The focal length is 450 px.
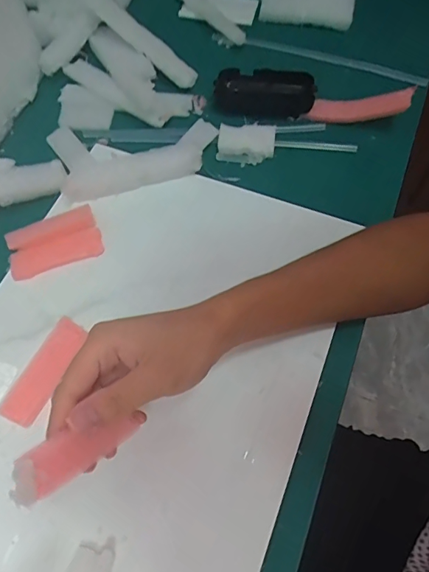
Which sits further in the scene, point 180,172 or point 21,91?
point 21,91

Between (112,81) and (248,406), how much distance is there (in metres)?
0.398

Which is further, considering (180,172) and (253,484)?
(180,172)

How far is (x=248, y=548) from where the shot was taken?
332 millimetres

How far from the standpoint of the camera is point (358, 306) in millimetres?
372

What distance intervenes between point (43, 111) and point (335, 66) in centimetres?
36.0

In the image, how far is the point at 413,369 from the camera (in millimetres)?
1157

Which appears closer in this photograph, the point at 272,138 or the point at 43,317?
the point at 43,317

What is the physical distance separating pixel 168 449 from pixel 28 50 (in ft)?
1.529

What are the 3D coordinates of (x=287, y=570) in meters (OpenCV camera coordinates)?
(0.053, 0.206, 0.329)

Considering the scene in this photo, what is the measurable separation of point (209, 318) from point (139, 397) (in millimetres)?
73

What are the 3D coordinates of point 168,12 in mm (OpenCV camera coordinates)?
(-61, -361, 601)

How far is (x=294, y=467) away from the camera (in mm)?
361

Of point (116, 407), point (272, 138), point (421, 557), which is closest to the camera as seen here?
point (116, 407)

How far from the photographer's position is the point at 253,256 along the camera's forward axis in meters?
0.452

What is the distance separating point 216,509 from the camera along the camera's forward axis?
344mm

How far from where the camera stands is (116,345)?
28.4cm

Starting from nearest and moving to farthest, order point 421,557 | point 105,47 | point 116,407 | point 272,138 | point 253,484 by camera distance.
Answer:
point 116,407 < point 253,484 < point 421,557 < point 272,138 < point 105,47

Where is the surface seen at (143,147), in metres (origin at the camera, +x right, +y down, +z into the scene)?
(-0.078, -0.152, 0.501)

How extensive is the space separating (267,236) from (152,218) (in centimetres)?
11.6

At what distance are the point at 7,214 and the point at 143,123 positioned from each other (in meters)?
0.178

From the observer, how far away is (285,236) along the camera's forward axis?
0.452 m

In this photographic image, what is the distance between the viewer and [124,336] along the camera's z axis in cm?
28.7
